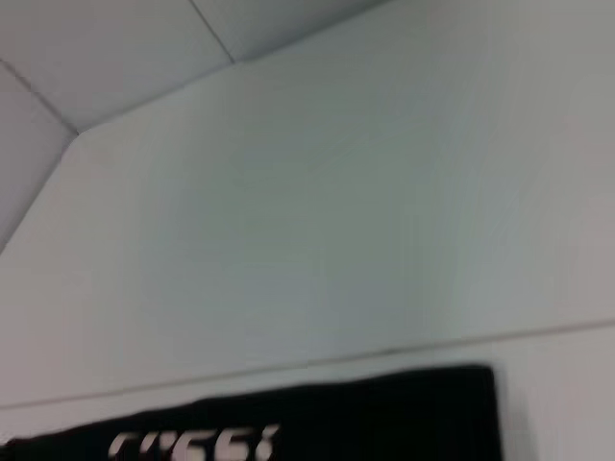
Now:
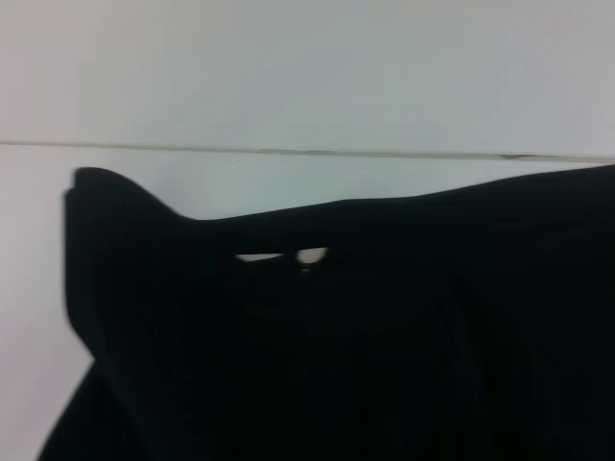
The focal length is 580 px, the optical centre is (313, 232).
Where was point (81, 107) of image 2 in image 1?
[98, 364]
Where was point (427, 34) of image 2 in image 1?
[325, 258]
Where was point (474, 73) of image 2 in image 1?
[358, 289]
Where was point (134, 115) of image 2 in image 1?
[136, 366]
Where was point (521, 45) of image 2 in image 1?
[385, 260]
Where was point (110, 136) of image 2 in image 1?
[121, 388]
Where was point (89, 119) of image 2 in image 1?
[105, 375]
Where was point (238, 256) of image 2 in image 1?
out of view
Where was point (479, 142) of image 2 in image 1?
[365, 349]
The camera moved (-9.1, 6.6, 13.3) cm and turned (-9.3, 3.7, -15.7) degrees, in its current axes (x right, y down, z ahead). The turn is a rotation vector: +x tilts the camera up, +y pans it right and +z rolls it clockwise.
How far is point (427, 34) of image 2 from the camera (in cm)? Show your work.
Match in image 1: (325, 258)
Lens distortion: small
Without the rotation = (325, 258) rotated by (9.3, -3.7, 15.7) degrees = (293, 162)
Parallax in x = 293 - 427 = -134 px
Pixels from centre = 293 - 313 = -20 px
Depth = (focal length * move right - pixels from centre * move ahead) / parallax = (580 * (-9.1) - (-20) * 13.3) / (-134) = (-5278 - (-266)) / (-134) = -5012 / (-134) = 37.4 cm
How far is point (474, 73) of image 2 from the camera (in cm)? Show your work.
Match in image 1: (358, 289)
Lens distortion: small
Without the rotation = (358, 289) rotated by (9.3, -3.7, 15.7) degrees = (317, 201)
Parallax in x = 317 - 474 = -157 px
Pixels from centre = 317 - 313 = 4 px
Depth = (focal length * move right - pixels from centre * move ahead) / parallax = (580 * (-9.1) - 4 * 13.3) / (-157) = (-5278 - 53.2) / (-157) = -5331.2 / (-157) = 34.0 cm
